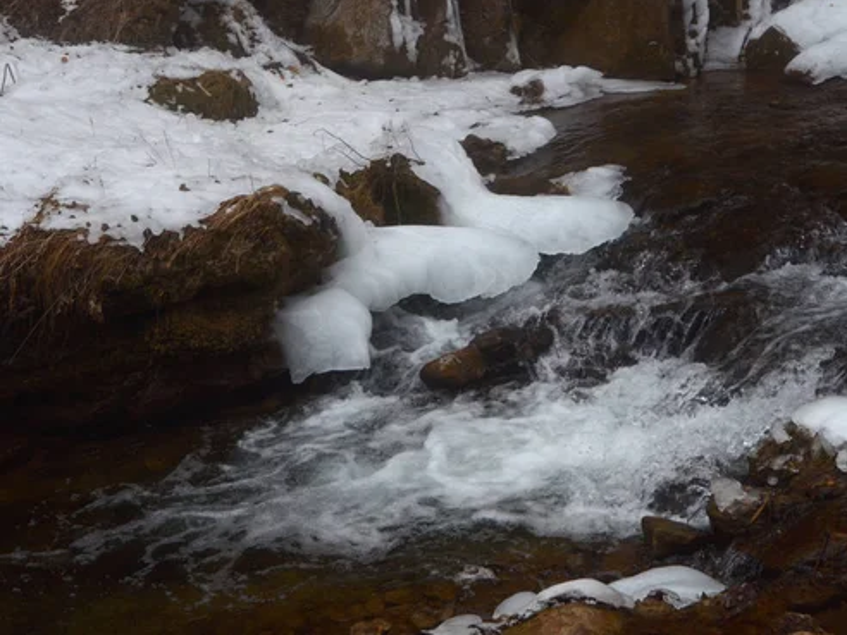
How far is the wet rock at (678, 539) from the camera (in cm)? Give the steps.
Endpoints: (640, 524), (707, 541)
Real size ~ 29.4 cm
Size in the image = sqrt((707 - 640)**2 + (541 - 524)**2) = 69 px
Focal length ~ 990 px
Distance from the camera = focal length * real size / size in the image = 990 * 29.4 / 69 = 421.8 cm
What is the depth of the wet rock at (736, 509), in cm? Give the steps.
Endpoints: (706, 505), (765, 505)
Real size ~ 25.1 cm
Size in the image = 765 - 706 = 59 px
Distance from the camera = focal length * real size / size in the image = 990 * 25.1 / 59 = 421.2 cm
